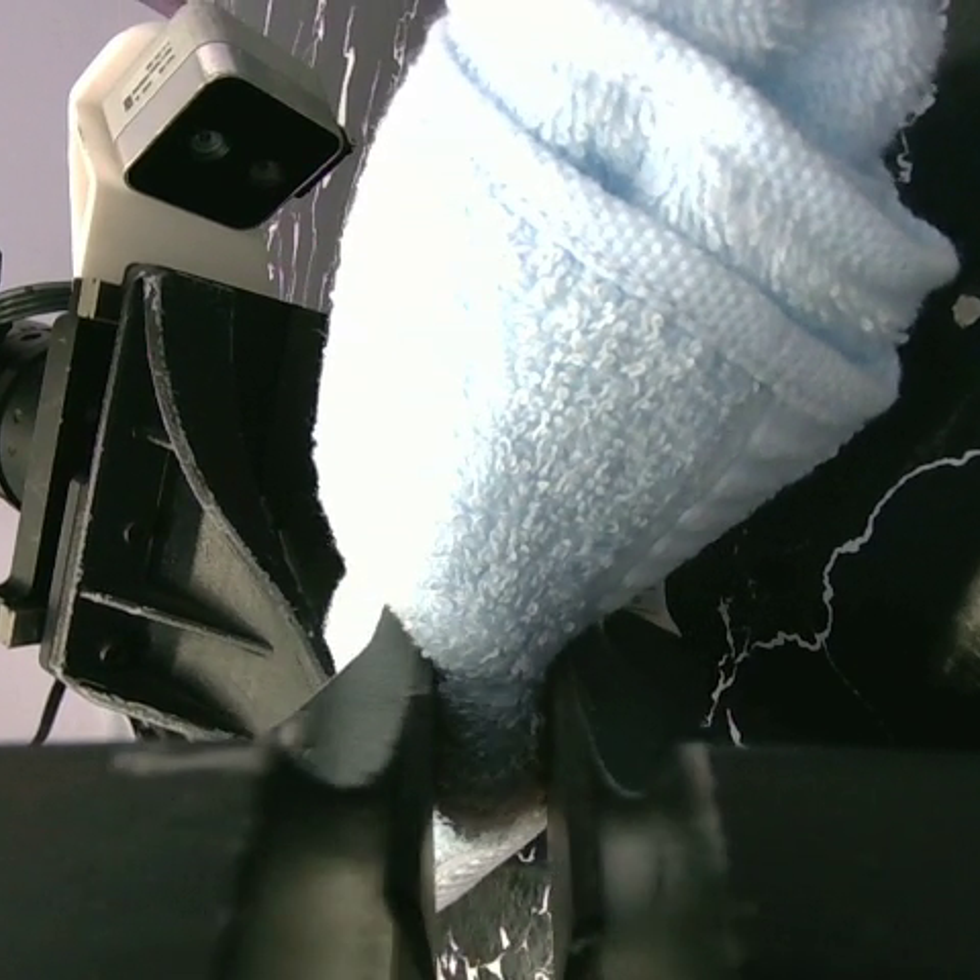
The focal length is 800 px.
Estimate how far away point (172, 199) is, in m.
0.193
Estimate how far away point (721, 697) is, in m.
0.139
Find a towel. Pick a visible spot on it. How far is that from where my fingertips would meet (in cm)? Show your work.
Where the fingertips would meet: pixel (496, 603), depth ≈ 14.9 cm
Towel: pixel (635, 274), depth ≈ 7.9 cm
Forward = object depth − fingertip depth = 7.9 − 14.9 = -7.0 cm
Right of the fingertips ≈ 1.5 cm
Down from the fingertips ≈ -4.2 cm
Distance = √(forward² + right² + down²) = √((-7.0)² + 1.5² + (-4.2)²) = 8.3 cm
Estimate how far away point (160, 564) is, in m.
0.190
